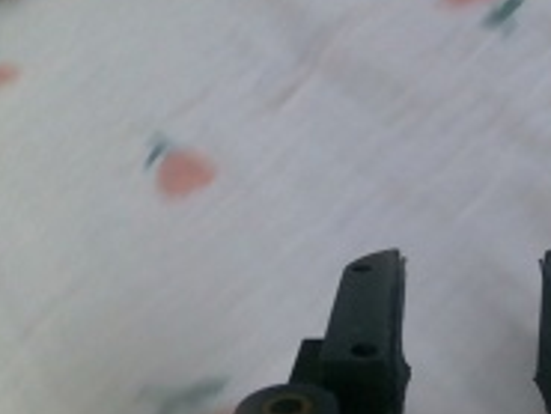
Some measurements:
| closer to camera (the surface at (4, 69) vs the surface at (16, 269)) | the surface at (16, 269) |
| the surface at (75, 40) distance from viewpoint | 23.1 cm |
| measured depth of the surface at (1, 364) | 16.3 cm |
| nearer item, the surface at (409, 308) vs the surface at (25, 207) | the surface at (409, 308) |
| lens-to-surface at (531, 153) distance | 14.2 cm |
